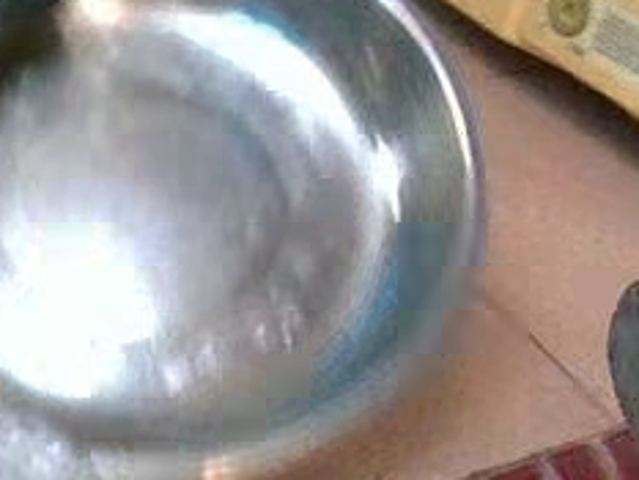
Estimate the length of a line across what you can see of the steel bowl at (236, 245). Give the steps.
Actual size ≈ 12.9 cm
Edge pixels: (17, 62), (400, 383)
Apparent size = sqrt((400 - 17)^2 + (383 - 62)^2) = 500 px
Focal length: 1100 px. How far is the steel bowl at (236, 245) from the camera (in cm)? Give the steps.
Depth = focal length * actual size / apparent size = 1100 * 12.9 / 500 = 28.4 cm
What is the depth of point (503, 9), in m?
0.43
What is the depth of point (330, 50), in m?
0.29
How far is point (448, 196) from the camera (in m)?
0.27
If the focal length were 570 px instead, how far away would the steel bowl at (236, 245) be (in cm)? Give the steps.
Depth = focal length * actual size / apparent size = 570 * 12.9 / 500 = 14.7 cm
